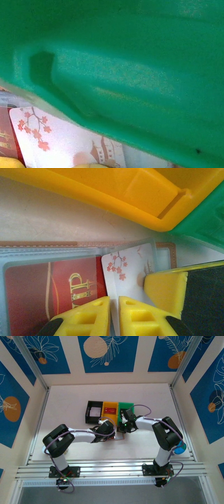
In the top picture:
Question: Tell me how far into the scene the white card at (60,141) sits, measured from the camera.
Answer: 94 millimeters.

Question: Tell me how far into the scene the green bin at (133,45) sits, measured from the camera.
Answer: 34 millimeters.

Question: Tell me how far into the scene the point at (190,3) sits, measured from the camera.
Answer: 62 millimeters.

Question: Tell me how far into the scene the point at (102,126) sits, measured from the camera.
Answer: 45 millimeters.

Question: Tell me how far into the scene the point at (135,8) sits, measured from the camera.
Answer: 65 millimeters.

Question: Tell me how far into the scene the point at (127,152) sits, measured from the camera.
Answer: 83 millimeters.

